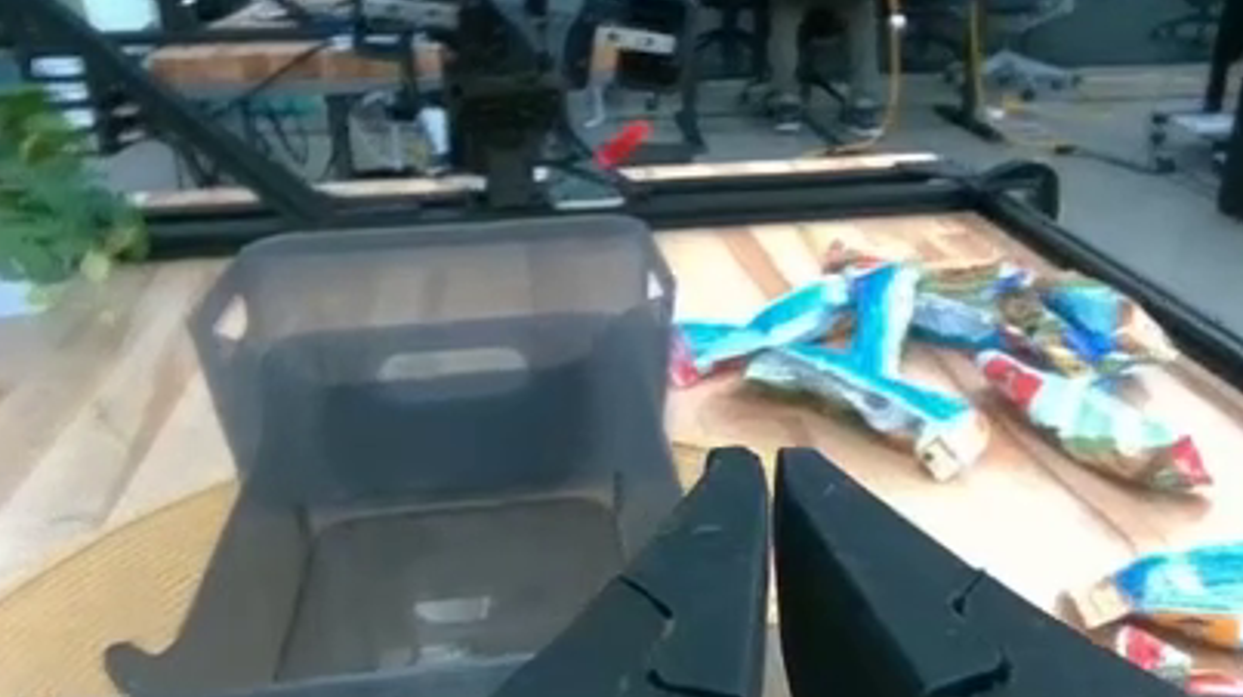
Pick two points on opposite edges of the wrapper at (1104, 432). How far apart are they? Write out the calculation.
Actual size ~ 10.8 cm
Opposite edges: (989, 378), (1207, 480)
Size in pixels = sqrt((1207 - 989)**2 + (480 - 378)**2) = 241 px
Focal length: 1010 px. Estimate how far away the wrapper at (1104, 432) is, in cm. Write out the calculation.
Distance = focal length * actual size / size in pixels = 1010 * 10.8 / 241 = 45.3 cm
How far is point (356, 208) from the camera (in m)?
0.723
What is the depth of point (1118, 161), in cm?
432.5
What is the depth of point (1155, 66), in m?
5.379
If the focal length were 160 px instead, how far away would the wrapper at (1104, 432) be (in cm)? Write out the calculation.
Distance = focal length * actual size / size in pixels = 160 * 10.8 / 241 = 7.2 cm
